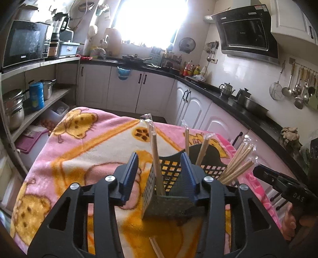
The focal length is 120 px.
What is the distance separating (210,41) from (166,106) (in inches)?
56.52

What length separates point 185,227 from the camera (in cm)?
19.2

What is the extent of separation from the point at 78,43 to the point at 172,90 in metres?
1.36

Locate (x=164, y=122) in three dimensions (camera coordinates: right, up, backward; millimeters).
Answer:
(76, 55, -1676)

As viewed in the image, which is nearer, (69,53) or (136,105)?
(69,53)

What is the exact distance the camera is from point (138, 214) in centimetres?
20.2

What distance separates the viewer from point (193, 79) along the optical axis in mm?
1198

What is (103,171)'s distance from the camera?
0.26 metres

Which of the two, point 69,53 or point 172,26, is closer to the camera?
point 69,53

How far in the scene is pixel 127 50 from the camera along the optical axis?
1.65m

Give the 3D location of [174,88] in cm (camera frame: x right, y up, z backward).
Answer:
(20.7, 48.0, -149.9)

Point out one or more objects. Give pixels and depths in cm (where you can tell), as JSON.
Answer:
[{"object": "holder", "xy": [169, 178], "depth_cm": 23.6}, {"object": "glossy black countertop", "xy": [216, 95]}, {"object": "kettle", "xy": [226, 90], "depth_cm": 97.6}]

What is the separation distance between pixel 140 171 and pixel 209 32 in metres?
2.44

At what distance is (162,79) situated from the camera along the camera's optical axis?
1.48 m

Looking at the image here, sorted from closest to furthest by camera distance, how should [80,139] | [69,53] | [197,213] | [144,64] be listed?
[197,213]
[80,139]
[69,53]
[144,64]

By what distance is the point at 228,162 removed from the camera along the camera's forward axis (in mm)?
440

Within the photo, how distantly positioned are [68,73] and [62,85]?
16.2 centimetres

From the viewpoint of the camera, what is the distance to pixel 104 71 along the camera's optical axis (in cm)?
126.5
